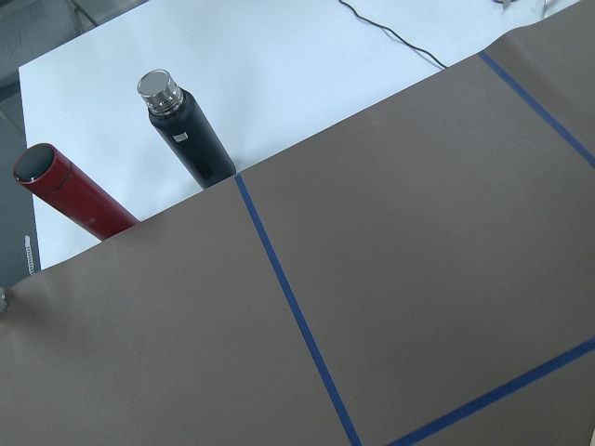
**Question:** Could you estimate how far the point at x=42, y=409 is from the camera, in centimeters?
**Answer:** 53.3

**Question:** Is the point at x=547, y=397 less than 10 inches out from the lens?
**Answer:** no

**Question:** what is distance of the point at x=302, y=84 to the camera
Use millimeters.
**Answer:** 827

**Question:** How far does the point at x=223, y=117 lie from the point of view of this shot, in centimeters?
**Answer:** 83.2

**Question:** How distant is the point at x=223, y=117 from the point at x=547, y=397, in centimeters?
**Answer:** 67.8

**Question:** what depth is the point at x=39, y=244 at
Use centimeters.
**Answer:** 79.4

